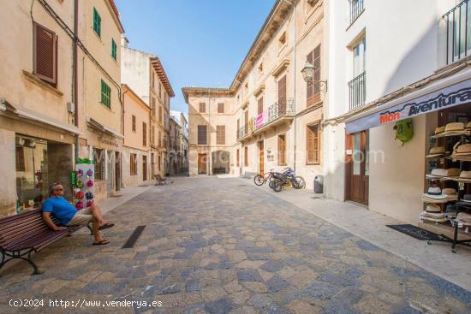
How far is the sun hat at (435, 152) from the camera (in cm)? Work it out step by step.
Endpoints: (425, 155), (445, 151)
Real size ≈ 38.0 cm
Apparent size = sqrt((445 - 425)^2 + (155 - 151)^2) = 20 px
Focal length ≈ 240 px
Distance = focal length * real size / apparent size = 240 * 38.0 / 20 = 456.0 cm
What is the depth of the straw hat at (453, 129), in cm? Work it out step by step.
Endpoints: (444, 129), (465, 127)
Real size ≈ 34.9 cm
Apparent size = sqrt((465 - 444)^2 + (129 - 127)^2) = 21 px
Distance = focal length * real size / apparent size = 240 * 34.9 / 21 = 398.9 cm
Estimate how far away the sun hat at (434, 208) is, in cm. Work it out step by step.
Endpoints: (425, 208), (441, 209)
Real size ≈ 29.9 cm
Apparent size = sqrt((441 - 425)^2 + (209 - 208)^2) = 16 px
Distance = focal length * real size / apparent size = 240 * 29.9 / 16 = 448.5 cm
